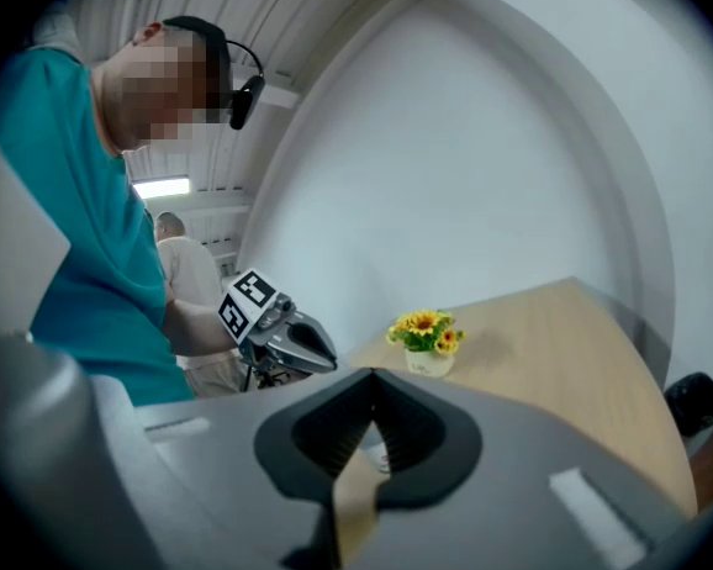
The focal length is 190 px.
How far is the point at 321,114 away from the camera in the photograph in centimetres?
116.1

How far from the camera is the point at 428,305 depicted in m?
1.00

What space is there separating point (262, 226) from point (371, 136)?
81.90 inches

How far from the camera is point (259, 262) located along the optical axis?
289.6 centimetres

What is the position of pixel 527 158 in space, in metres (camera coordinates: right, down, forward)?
(0.662, -0.502, 0.472)

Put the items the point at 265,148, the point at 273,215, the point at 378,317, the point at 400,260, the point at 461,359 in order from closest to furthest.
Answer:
the point at 461,359, the point at 400,260, the point at 378,317, the point at 265,148, the point at 273,215

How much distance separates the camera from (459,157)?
2.193 ft

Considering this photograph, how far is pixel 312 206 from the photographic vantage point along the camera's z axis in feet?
4.98

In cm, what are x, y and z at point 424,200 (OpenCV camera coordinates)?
(34.2, -42.9, 85.5)

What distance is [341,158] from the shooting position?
1.16 meters

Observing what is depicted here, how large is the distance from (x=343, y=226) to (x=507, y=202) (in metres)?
1.02

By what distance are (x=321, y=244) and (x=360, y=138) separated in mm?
872

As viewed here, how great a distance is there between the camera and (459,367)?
1.333 feet

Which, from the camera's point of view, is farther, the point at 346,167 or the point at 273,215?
the point at 273,215

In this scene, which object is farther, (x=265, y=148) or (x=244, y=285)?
(x=265, y=148)

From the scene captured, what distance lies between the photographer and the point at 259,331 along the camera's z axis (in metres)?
0.25

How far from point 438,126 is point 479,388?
1.05m

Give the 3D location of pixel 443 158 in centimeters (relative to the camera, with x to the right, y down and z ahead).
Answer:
(40.1, -59.9, 72.1)

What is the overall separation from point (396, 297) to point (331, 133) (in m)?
1.28

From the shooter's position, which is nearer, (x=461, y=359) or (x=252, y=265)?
(x=461, y=359)

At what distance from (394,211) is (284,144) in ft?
4.48

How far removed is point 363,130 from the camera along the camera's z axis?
3.174 ft

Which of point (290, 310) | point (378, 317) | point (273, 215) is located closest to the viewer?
point (290, 310)
